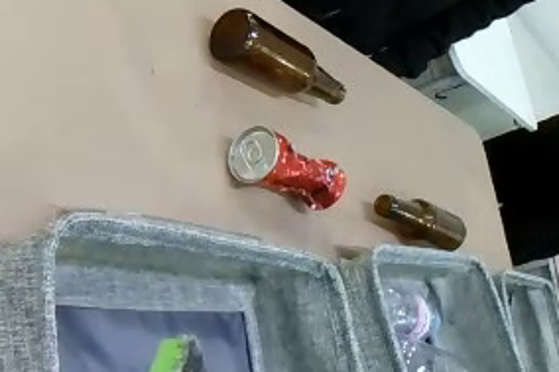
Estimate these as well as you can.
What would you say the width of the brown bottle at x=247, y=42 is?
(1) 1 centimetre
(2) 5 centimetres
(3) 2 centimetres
2
